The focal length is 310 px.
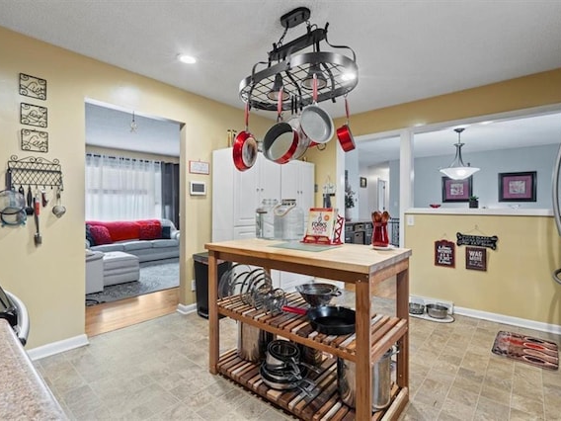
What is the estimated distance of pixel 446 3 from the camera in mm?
1886

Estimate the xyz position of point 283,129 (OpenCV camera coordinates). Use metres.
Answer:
(0.02, -0.49, 1.89)

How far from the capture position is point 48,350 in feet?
8.06

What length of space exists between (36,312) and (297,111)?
2.48 meters

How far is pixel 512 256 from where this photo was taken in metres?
3.01

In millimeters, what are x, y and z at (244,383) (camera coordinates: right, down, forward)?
(-225, 1090, 1942)

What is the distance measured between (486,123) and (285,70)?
8.82 feet

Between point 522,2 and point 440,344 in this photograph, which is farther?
point 440,344

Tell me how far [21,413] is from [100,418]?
1627mm

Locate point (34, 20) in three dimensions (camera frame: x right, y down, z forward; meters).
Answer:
(-1.68, -1.30, 2.15)

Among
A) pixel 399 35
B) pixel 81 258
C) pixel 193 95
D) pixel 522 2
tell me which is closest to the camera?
pixel 522 2

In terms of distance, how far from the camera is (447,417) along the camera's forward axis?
1684mm

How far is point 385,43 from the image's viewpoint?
2358 millimetres

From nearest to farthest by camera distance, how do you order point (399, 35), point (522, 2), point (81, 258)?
point (522, 2) < point (399, 35) < point (81, 258)

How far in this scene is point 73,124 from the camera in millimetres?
2587

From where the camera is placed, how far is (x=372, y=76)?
2.95 meters

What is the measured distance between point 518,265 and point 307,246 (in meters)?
2.48

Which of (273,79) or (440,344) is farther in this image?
(440,344)

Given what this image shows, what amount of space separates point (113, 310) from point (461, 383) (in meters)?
3.39

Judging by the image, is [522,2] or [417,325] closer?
[522,2]

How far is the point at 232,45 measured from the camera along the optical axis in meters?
2.43

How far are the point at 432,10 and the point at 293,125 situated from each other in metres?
1.19

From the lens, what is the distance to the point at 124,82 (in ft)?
9.50
